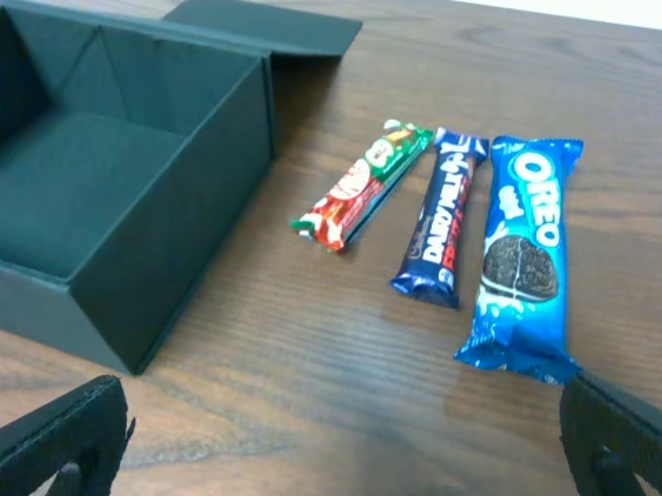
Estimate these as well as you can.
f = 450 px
**Seen from the camera, which is farther off, the spot at (x=653, y=376) or the spot at (x=362, y=75)?**
The spot at (x=362, y=75) is further.

**Determine whether the spot at (x=17, y=262) or the spot at (x=319, y=471) is closer to the camera.**
Pretty sure it's the spot at (x=319, y=471).

**How much distance separates the camera from the spot at (x=516, y=357), in inches?**
Maybe 8.0 inches.

**Depth of the spot at (x=153, y=404) from the viewer, in inches?**
The depth is 8.4 inches.

**please estimate depth for the spot at (x=429, y=360)
Report lengths in inches.**
Roughly 9.1 inches from the viewpoint.

